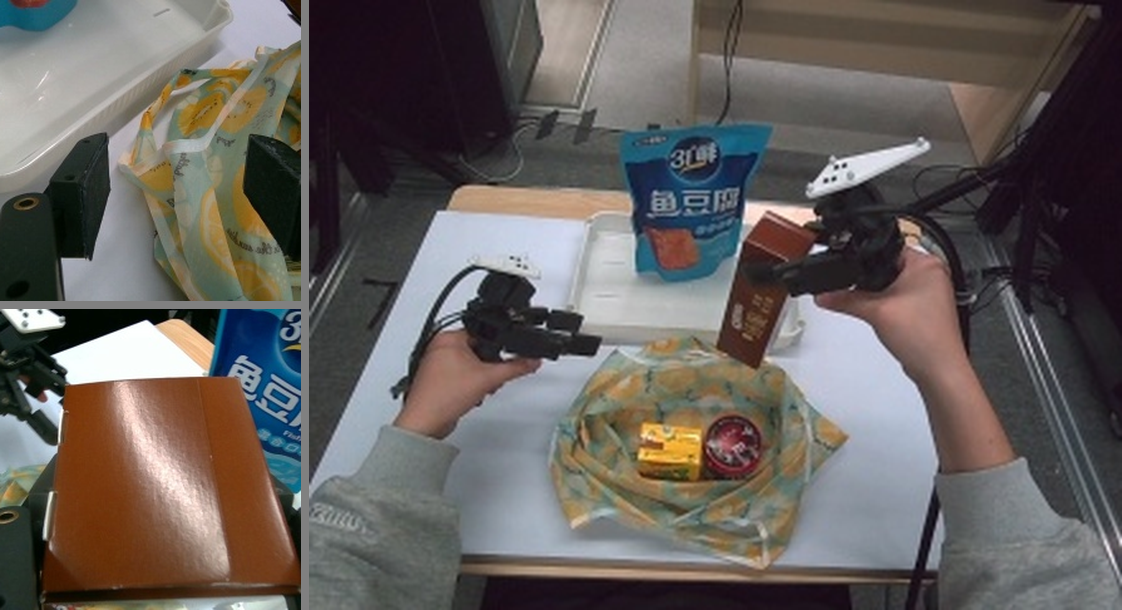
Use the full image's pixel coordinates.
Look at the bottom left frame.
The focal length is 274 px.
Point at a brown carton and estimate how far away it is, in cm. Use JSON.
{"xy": [151, 483], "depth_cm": 7.5}
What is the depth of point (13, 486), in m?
0.337
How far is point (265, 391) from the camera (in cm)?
27.3
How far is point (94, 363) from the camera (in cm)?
53.9
